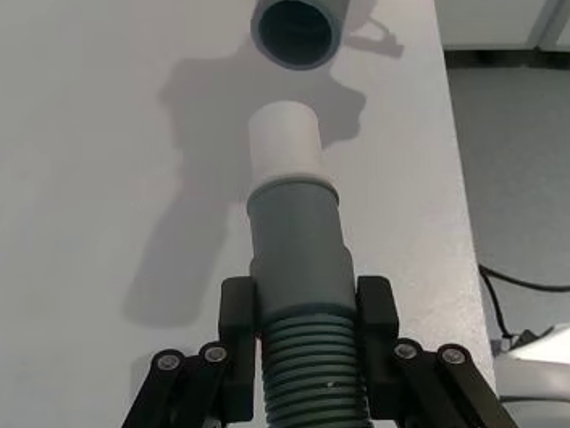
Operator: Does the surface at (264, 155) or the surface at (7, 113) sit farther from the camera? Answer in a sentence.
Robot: The surface at (7, 113) is the more distant one.
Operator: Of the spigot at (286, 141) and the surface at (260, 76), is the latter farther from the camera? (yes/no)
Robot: yes
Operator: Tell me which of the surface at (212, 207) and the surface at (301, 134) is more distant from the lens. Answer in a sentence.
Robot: My answer is the surface at (212, 207).
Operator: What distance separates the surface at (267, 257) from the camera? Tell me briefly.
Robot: Looks like 16.5 cm.
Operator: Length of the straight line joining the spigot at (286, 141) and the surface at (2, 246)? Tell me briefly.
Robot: approx 14.6 cm
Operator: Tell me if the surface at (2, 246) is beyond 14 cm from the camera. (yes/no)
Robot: yes
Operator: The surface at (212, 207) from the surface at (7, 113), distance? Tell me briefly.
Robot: About 11.1 cm apart.
